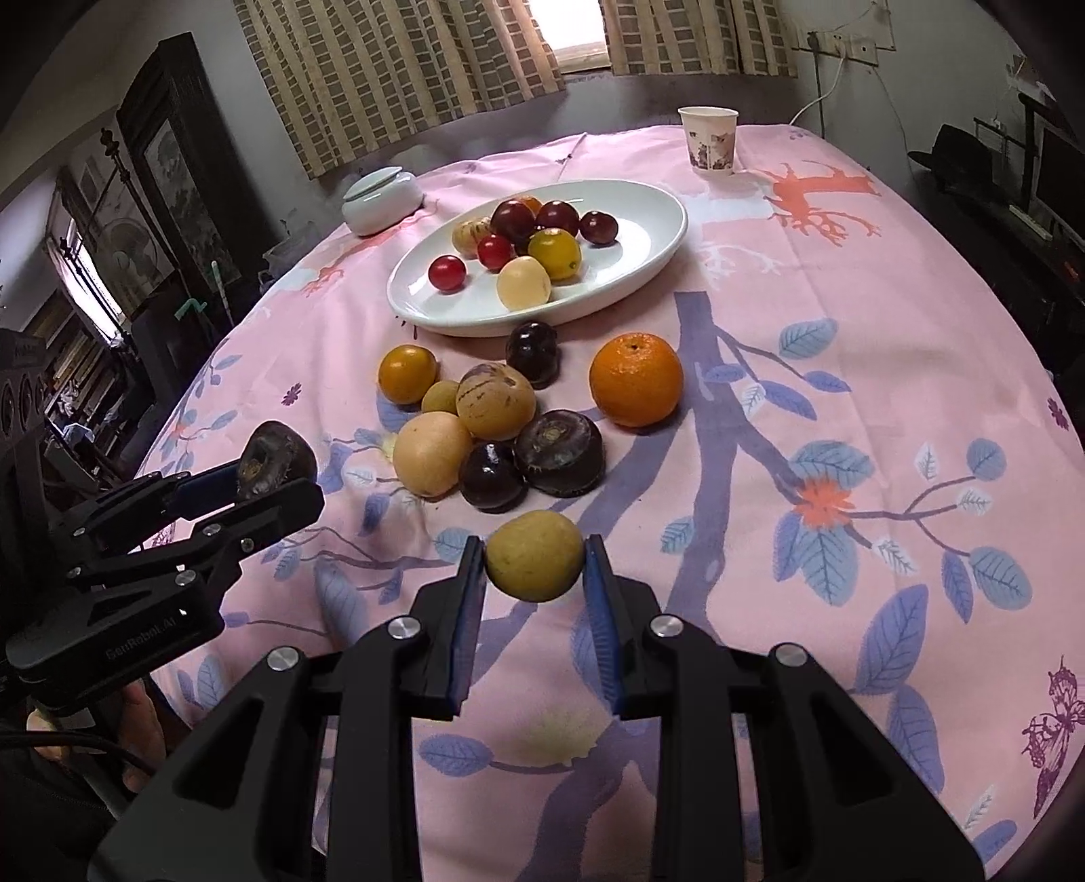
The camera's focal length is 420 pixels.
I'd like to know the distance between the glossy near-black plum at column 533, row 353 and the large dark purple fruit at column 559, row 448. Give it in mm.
Around 70 millimetres.
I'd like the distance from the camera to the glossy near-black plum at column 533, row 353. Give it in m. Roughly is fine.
I'd estimate 0.23 metres.
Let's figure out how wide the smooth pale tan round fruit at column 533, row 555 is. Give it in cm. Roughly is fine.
It measures about 3 centimetres.
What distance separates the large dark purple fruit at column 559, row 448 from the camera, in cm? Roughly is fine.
Somewhere near 18 centimetres.
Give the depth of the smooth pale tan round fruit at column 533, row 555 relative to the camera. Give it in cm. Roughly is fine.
The depth is 11 centimetres.
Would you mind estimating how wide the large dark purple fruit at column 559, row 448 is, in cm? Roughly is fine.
Roughly 4 centimetres.
